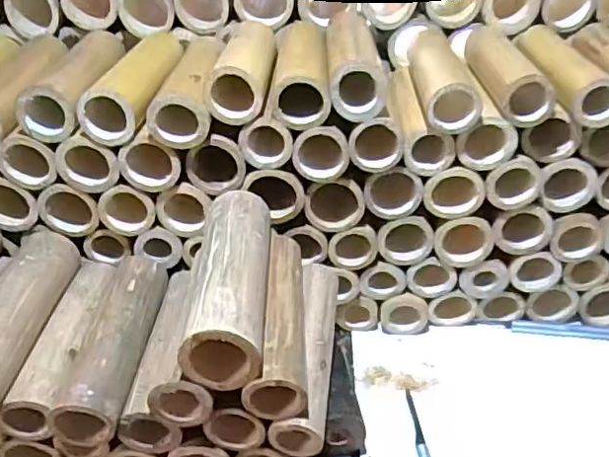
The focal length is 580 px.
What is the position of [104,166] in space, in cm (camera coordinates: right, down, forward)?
(-18.3, -5.7, 52.9)

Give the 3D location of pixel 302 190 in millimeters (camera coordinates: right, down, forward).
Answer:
(-2, -36, 547)

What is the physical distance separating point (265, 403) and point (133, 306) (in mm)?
156

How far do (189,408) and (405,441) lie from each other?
0.20 m

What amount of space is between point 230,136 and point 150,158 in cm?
7.6

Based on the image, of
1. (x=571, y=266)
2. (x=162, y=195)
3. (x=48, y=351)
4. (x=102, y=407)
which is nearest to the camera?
(x=102, y=407)

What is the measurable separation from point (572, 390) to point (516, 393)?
6.6 cm

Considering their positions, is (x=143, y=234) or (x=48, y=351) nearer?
(x=48, y=351)

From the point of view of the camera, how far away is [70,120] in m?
0.51

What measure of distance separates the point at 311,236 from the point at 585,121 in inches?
10.67

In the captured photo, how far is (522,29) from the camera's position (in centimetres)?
64.4

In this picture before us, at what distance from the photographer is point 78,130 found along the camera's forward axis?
51.2cm

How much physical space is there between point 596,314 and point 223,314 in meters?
0.44

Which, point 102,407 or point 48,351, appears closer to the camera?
point 102,407

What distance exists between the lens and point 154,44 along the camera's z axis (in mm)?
616

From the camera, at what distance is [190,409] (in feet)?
1.45

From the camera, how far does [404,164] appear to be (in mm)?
541

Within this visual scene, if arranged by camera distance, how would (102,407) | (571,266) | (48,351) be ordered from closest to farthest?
1. (102,407)
2. (48,351)
3. (571,266)

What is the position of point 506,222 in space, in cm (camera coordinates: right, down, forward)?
(20.0, -0.6, 57.3)

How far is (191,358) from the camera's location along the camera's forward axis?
40.4cm

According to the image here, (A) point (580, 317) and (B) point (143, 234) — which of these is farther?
(A) point (580, 317)

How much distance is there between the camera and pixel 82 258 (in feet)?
1.93

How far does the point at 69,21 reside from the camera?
64.0cm
